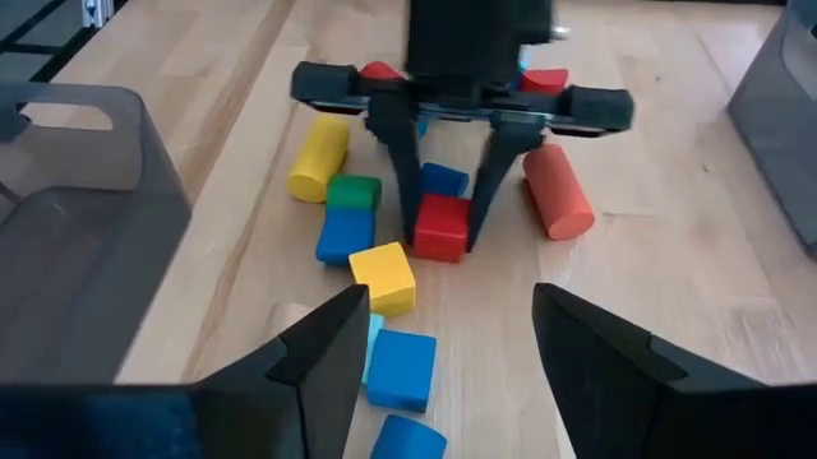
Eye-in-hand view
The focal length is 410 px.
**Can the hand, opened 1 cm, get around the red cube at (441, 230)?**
no

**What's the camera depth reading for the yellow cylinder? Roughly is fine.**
Maybe 28 cm.

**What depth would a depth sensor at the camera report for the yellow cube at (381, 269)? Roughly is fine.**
Estimated at 22 cm.

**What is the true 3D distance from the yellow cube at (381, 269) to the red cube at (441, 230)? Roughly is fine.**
Looks like 4 cm.

